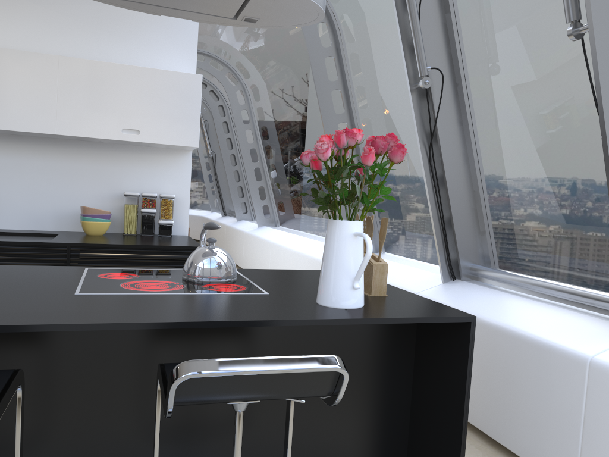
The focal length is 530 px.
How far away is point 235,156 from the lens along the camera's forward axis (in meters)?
9.55

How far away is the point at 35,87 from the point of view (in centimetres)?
341

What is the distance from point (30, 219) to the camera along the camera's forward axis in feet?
12.4

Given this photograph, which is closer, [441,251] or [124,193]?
[441,251]

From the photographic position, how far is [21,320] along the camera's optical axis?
1.33 metres

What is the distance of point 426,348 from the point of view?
6.45 ft

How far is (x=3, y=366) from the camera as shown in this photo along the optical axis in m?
1.57

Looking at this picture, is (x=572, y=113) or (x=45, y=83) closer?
(x=572, y=113)

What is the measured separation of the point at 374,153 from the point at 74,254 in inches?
87.7

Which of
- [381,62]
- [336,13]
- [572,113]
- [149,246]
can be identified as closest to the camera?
[572,113]

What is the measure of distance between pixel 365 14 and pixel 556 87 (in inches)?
78.9

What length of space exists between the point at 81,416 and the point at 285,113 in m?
5.38

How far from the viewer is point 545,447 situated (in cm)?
234

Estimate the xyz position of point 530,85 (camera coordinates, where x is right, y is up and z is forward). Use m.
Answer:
(1.19, 0.75, 2.77)

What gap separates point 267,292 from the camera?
1920 mm

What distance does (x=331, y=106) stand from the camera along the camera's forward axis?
15.6 ft

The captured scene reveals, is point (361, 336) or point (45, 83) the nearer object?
point (361, 336)

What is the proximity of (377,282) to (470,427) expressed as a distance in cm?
144

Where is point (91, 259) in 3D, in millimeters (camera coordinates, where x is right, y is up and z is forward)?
(-1279, -184, 3164)

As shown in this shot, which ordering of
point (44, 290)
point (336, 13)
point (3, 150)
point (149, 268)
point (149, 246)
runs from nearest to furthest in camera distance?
point (44, 290), point (149, 268), point (149, 246), point (3, 150), point (336, 13)

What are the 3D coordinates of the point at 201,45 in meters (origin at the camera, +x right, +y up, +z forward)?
(-1.45, 2.57, 7.41)

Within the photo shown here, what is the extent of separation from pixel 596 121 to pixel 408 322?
1.53 m

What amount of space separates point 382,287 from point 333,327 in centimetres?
24
